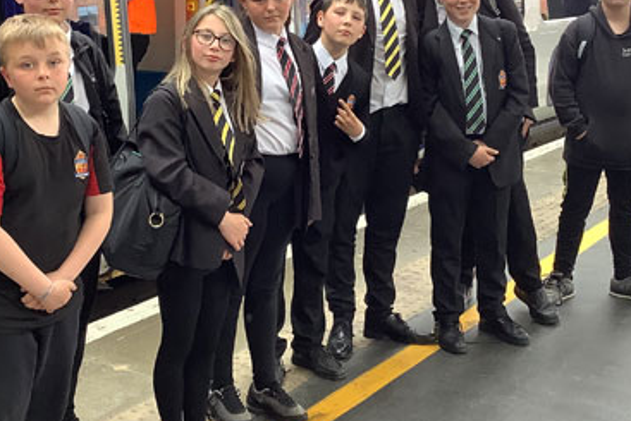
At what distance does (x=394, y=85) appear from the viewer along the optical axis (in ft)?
14.0

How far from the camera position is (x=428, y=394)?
13.1 ft

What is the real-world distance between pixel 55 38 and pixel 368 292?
7.92 ft

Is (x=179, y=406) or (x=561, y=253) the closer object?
(x=179, y=406)

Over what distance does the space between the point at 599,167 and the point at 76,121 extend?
125 inches

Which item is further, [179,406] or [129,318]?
[129,318]

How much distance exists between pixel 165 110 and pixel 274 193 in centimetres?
62

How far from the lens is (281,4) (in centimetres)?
340

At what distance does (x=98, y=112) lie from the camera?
3212 mm

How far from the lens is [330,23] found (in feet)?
12.3

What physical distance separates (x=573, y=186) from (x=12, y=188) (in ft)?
11.2

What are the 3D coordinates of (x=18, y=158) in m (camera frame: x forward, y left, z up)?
(2.49, 0.80, 0.14)

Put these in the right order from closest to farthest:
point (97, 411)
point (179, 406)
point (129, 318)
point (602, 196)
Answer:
point (179, 406) → point (97, 411) → point (129, 318) → point (602, 196)

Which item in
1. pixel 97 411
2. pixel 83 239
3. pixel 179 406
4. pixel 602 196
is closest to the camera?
pixel 83 239

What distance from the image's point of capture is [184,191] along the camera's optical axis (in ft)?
9.79

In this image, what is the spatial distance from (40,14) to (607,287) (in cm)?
364

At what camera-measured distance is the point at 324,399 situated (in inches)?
155

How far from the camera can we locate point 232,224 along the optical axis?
3.09m

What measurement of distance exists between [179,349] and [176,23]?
12.7 feet

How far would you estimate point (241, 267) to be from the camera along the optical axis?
3.25 m

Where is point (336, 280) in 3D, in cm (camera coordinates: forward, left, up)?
(434, -9, -32)

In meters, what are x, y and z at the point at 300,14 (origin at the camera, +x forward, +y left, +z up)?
(6.06, 0.10, 1.27)
